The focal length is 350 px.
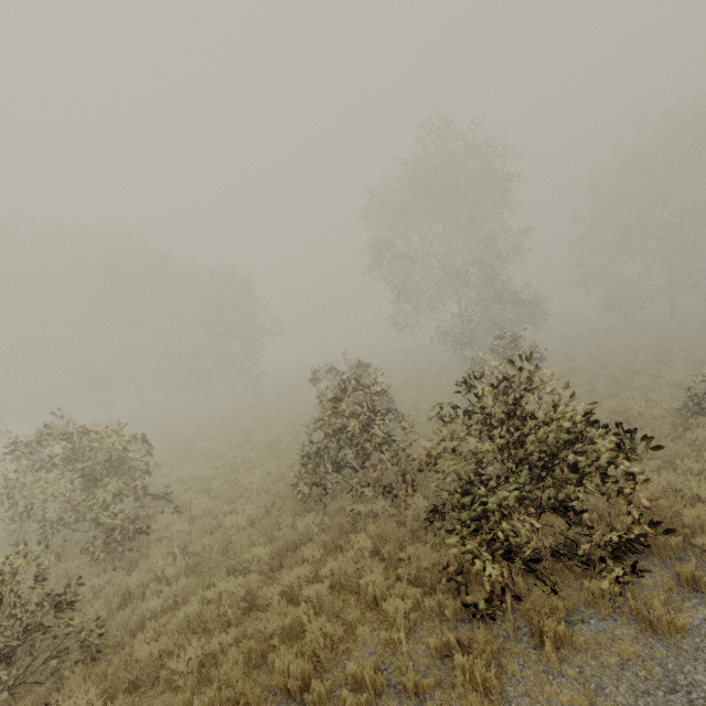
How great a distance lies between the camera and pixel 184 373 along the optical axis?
2941 cm

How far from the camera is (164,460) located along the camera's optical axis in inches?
621

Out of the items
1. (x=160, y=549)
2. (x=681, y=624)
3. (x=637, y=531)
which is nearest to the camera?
(x=681, y=624)

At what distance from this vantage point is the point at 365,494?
29.6 feet

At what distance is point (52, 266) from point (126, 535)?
27.0 m

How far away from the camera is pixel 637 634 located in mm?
4688

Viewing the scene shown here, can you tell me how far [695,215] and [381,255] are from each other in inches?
996

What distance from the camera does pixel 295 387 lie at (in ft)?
97.1

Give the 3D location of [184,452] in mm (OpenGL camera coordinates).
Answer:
(-7591, -4505, -15930)

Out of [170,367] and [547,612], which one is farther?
[170,367]

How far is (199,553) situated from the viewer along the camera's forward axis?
8.05 metres

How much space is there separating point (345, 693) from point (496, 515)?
112 inches

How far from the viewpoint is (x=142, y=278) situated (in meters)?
29.5

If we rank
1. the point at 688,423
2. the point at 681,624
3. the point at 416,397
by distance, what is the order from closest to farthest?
1. the point at 681,624
2. the point at 688,423
3. the point at 416,397

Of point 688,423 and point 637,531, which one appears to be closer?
point 637,531

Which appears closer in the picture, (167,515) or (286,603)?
(286,603)

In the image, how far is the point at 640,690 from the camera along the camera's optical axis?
13.3 feet

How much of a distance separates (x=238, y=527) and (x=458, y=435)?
641 cm

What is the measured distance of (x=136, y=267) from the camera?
97.9 ft

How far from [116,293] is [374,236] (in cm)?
2090

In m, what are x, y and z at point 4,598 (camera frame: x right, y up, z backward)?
(-4.45, -3.14, -4.52)
